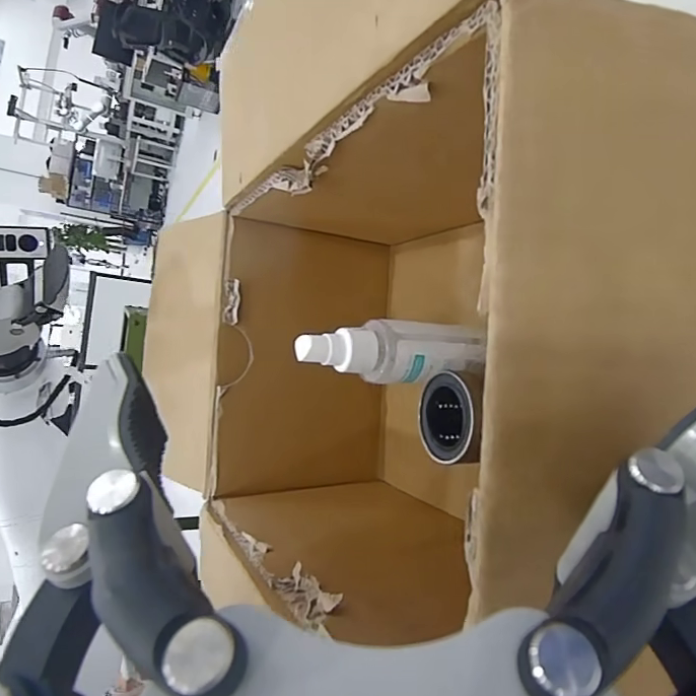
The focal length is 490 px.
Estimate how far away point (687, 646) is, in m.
0.077
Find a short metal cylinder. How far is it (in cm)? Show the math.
Position in the image: (450, 421)
Edge pixels: (450, 372), (450, 464)
Span in pixels = 464 - 372 = 92 px
Real span: about 5.5 cm
Depth = focal length * real span / span in pixels = 490 * 5.5 / 92 = 29.3 cm
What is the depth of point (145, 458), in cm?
9.3
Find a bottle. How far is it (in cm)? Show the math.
Position in the image: (383, 350)
Edge pixels: (390, 320), (390, 383)
Span in pixels = 383 - 320 = 63 px
Real span: about 3.8 cm
Depth = focal length * real span / span in pixels = 490 * 3.8 / 63 = 29.6 cm
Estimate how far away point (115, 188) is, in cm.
525.3
